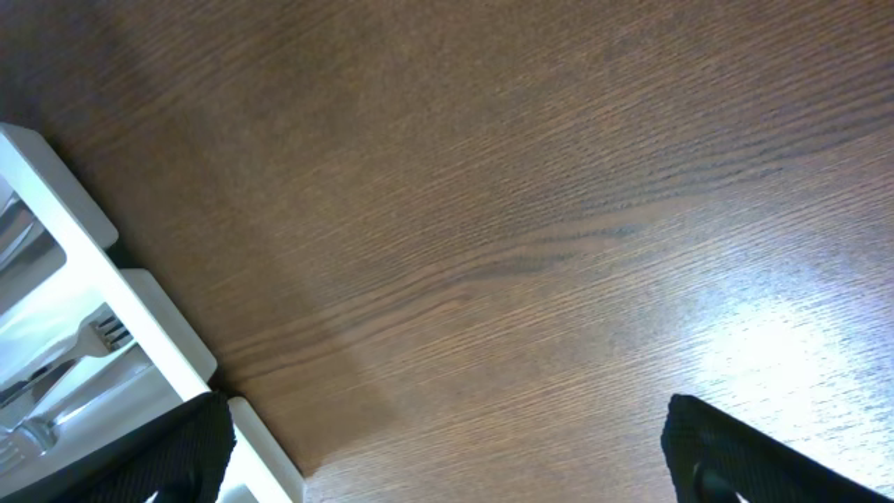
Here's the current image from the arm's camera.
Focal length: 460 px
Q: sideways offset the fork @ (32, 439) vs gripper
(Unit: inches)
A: It comes to 12 in to the left.
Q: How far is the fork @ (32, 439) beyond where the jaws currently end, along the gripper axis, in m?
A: Around 0.17 m to go.
